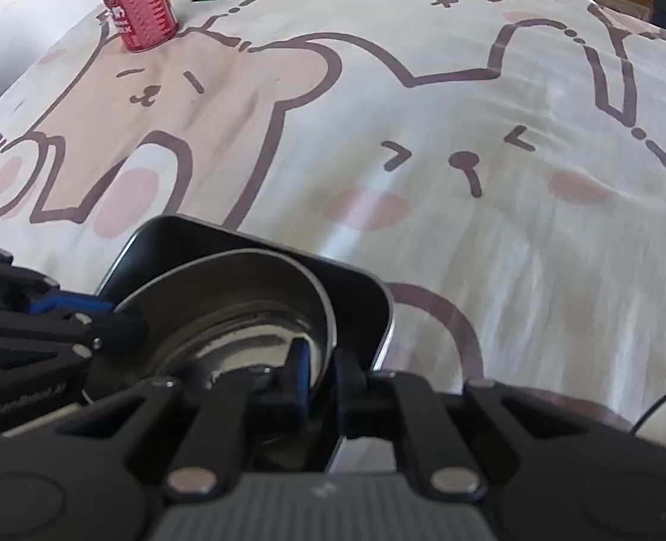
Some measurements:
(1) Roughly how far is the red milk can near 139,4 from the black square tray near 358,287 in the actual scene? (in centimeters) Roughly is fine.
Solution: 39 cm
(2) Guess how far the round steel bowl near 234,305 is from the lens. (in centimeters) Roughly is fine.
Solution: 19 cm
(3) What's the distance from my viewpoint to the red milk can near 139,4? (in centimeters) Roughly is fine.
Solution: 36 cm
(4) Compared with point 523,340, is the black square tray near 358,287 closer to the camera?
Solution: Yes
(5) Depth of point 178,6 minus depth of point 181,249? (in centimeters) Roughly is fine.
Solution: 24 cm
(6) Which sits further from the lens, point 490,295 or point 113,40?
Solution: Point 113,40
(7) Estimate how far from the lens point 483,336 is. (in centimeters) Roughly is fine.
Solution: 21 cm
